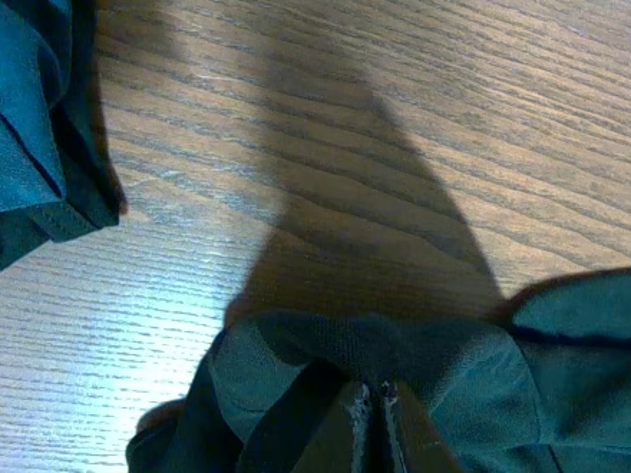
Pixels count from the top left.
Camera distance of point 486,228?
23.5 cm
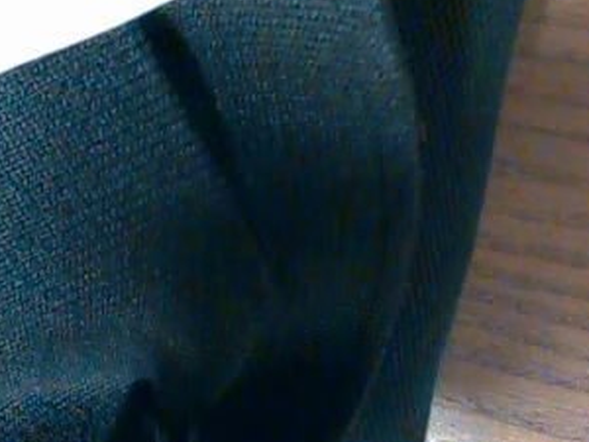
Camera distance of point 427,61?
9.1 cm
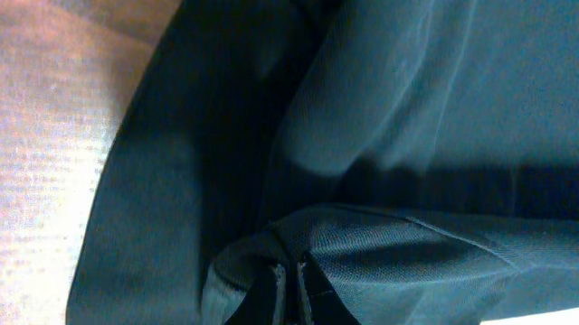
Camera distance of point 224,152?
12.2 cm
